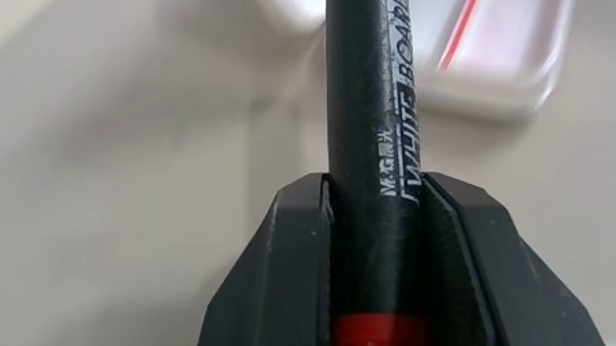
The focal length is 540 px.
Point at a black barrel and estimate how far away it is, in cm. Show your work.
Pixel: (375, 173)
Edges: (328, 114), (416, 112)
Apparent span = sqrt((416 - 328)^2 + (114 - 112)^2) = 88 px
True span ≈ 1.6 cm
Distance = focal length * true span / apparent span = 540 * 1.6 / 88 = 9.8 cm
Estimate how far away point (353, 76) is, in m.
0.103
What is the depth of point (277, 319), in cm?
6.1
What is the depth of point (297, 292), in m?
0.063
